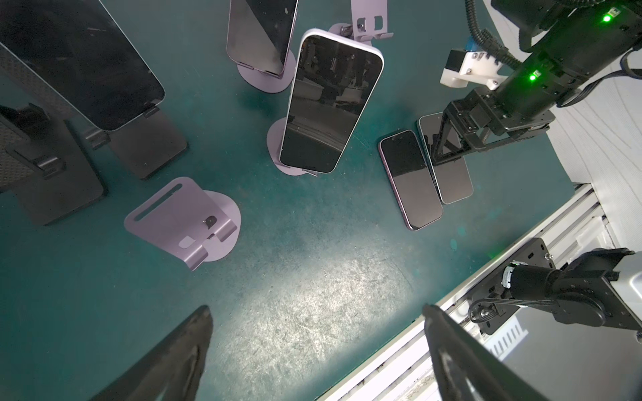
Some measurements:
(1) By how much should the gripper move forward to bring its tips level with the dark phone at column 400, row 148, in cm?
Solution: About 29.5 centimeters.
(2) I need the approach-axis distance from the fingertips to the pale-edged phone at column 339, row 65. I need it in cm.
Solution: About 15.0 centimeters.
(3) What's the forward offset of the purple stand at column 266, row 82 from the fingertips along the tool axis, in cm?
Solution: About 30.4 centimeters.
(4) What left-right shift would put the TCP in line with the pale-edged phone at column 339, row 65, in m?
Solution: Right 0.022 meters.
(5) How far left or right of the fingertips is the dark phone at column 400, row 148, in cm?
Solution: Right 14.0 centimeters.
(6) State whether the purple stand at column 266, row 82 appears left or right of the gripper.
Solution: Left.
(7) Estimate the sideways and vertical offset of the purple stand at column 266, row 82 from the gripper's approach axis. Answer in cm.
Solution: Left 7.0 centimeters / up 7.5 centimeters.
